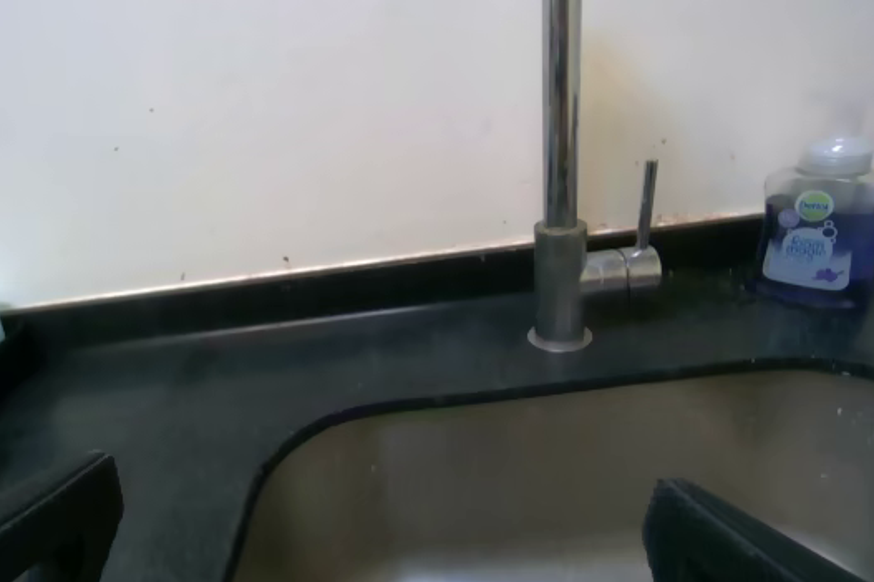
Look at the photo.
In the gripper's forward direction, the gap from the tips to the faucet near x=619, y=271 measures 29.2 cm.
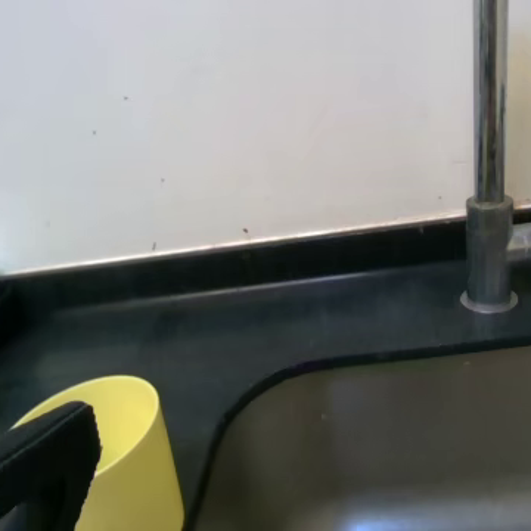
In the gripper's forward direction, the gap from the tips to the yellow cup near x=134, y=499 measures 7.5 cm.
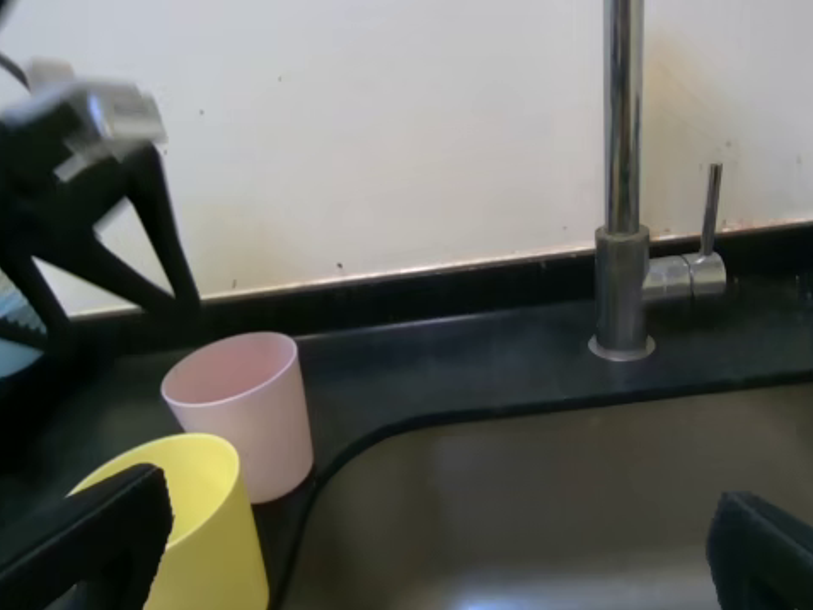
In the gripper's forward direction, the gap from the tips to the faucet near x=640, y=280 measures 29.1 cm.
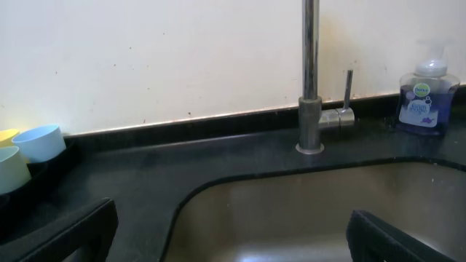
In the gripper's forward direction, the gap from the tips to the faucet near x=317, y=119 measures 29.1 cm.
